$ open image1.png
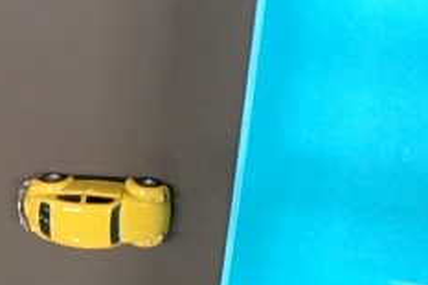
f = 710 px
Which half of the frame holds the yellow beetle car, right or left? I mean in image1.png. left
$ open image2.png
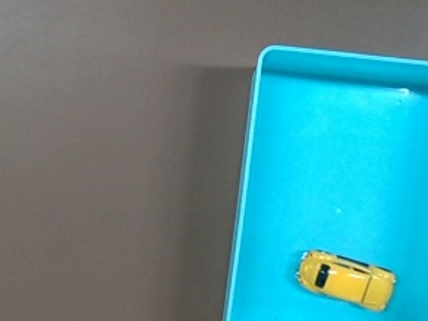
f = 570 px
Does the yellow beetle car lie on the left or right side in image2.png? right
